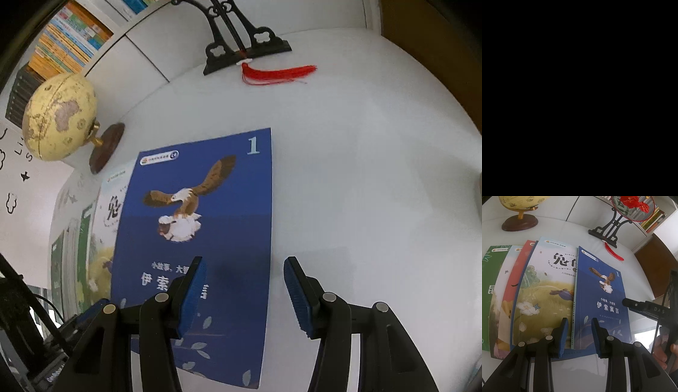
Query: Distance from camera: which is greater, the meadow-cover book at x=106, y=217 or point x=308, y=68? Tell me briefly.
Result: It would be the meadow-cover book at x=106, y=217.
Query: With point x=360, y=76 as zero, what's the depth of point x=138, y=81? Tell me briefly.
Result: Looks like 14.2 cm.
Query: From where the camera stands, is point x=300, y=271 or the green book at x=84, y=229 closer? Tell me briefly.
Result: I'd say point x=300, y=271.
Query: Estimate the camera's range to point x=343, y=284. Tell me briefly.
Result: It's about 10.6 cm away.
